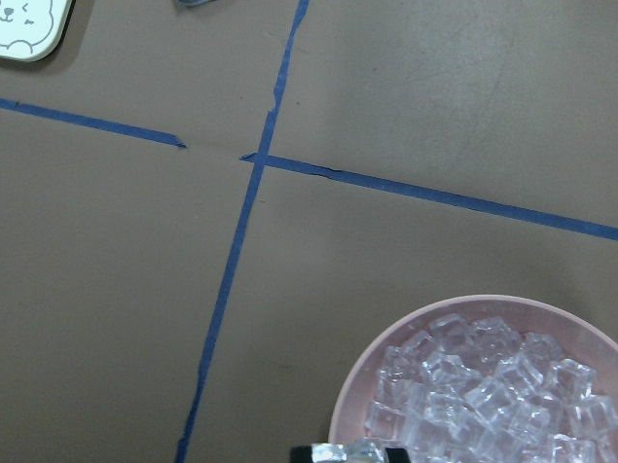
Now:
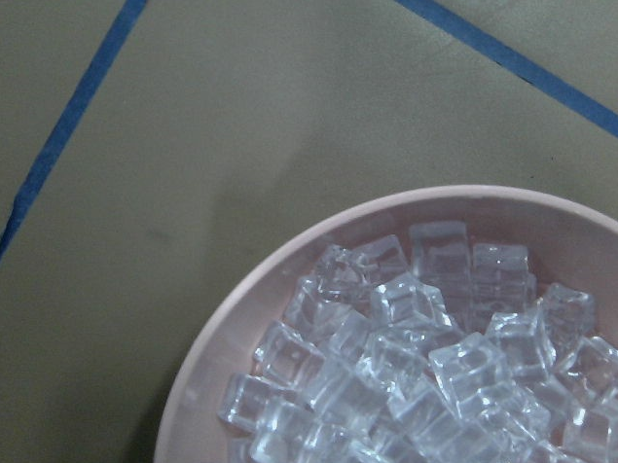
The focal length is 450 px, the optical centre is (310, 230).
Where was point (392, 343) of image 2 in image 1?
[440, 394]
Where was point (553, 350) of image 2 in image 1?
[540, 375]
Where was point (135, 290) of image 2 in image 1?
[280, 406]
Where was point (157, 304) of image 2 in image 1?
[295, 412]
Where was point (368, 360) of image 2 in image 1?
[429, 408]
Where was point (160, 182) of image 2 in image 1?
[278, 334]
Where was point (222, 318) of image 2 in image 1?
[342, 401]
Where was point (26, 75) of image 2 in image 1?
[190, 295]
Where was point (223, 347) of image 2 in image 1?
[346, 420]
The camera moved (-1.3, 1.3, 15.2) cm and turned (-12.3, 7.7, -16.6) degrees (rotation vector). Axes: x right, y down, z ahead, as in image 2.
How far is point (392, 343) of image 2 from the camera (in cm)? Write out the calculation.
Same point in image 1: (440, 394)
Lens distortion: small
Without the rotation = (440, 394) rotated by (12.3, -7.7, 16.6) degrees = (337, 309)
Parallax in x = 337 - 392 = -55 px
Pixels from centre = 337 - 310 = 27 px
Depth = (focal length × move right - pixels from centre × move ahead) / parallax = (450 × (-1.3) - 27 × 15.2) / (-55) = (-585 - 410.4) / (-55) = -995.4 / (-55) = 18.1 cm
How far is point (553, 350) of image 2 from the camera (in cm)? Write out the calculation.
Same point in image 1: (540, 375)
Lens distortion: small
Without the rotation = (540, 375) rotated by (12.3, -7.7, 16.6) degrees = (427, 315)
Parallax in x = 427 - 553 = -126 px
Pixels from centre = 427 - 310 = 117 px
Depth = (focal length × move right - pixels from centre × move ahead) / parallax = (450 × (-1.3) - 117 × 15.2) / (-126) = (-585 - 1778.4) / (-126) = -2363.4 / (-126) = 18.8 cm
